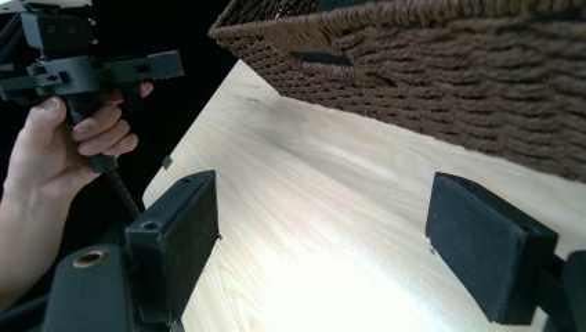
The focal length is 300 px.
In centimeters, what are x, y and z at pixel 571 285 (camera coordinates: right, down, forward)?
(5.1, 2.2, 5.4)

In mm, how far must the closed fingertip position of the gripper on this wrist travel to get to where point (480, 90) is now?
94

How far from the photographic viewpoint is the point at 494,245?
0.066 m

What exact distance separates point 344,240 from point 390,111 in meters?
0.106

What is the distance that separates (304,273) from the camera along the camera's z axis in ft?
0.794

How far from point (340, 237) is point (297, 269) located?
0.046m

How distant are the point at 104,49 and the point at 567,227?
3.843ft

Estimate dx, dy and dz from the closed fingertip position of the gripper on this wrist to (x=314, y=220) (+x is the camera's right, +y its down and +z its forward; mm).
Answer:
(10, 41, 152)

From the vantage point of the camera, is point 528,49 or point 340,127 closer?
point 528,49

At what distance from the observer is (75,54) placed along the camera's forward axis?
297 mm

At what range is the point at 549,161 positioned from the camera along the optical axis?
6.09 inches

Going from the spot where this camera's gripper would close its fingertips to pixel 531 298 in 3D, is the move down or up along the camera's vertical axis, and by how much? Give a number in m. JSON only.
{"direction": "down", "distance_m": 0.021}

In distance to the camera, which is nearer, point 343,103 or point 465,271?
point 465,271

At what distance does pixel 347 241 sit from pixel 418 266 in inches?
2.23

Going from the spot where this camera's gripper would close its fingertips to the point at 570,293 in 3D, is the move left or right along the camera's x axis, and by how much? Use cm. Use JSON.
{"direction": "right", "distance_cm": 4.1}

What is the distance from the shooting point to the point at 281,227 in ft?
0.941

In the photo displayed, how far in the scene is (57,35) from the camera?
0.277m

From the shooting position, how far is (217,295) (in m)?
0.298

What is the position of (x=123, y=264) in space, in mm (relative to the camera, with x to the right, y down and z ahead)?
(-34, 20, 61)

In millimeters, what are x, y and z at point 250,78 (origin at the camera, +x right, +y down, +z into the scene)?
(-74, -155, 531)

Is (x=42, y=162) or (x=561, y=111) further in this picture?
(x=42, y=162)

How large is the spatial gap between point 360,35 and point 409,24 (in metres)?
0.035

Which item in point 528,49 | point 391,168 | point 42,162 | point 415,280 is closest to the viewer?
point 528,49

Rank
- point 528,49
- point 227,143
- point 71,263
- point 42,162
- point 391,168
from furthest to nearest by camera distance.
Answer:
point 227,143 → point 42,162 → point 391,168 → point 528,49 → point 71,263

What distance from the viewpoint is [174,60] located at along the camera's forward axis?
0.299 m

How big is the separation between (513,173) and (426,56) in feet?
0.312

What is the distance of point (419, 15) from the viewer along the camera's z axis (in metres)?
0.120
